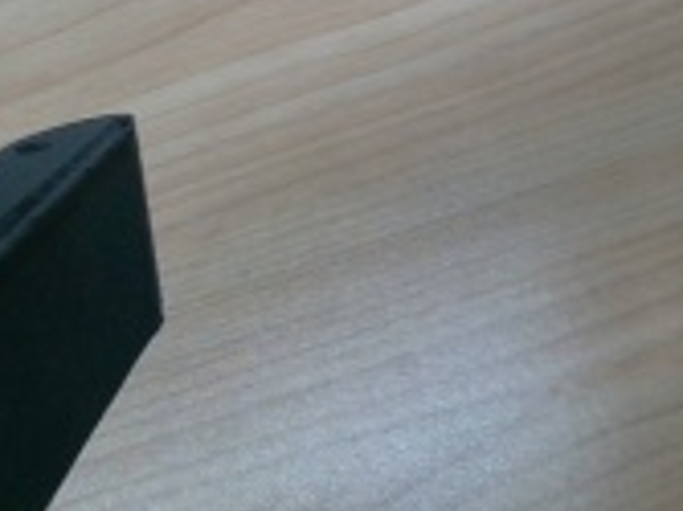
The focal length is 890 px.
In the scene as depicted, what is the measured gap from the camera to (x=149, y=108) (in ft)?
0.609

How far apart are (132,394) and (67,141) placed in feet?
0.231

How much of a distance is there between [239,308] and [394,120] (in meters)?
0.048

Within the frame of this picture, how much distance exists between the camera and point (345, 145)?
6.88 inches

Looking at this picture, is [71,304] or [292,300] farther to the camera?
[292,300]

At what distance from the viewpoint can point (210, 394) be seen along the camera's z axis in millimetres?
152

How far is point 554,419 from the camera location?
0.142 meters

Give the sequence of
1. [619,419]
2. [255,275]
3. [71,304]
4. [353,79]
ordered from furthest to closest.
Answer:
[353,79]
[255,275]
[619,419]
[71,304]

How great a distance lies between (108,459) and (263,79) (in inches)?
3.13

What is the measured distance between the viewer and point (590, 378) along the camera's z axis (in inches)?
5.67

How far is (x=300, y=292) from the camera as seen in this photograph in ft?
0.524

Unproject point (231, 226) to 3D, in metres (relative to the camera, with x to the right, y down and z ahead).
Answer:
(-0.019, -0.006, 0.169)

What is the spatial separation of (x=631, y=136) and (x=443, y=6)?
2.07 inches

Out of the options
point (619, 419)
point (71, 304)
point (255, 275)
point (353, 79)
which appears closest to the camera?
point (71, 304)

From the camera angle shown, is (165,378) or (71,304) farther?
(165,378)

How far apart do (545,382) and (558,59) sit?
72mm

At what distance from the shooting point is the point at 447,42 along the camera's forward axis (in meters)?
0.186

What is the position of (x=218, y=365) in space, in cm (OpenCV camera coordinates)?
(-1.9, 1.8, 15.5)

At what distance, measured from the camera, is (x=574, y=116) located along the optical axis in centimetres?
17.1

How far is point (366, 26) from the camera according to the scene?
0.190 metres

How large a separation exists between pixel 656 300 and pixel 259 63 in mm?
94

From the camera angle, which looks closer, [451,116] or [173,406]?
[173,406]

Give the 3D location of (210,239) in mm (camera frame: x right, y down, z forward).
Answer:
(-23, -3, 168)
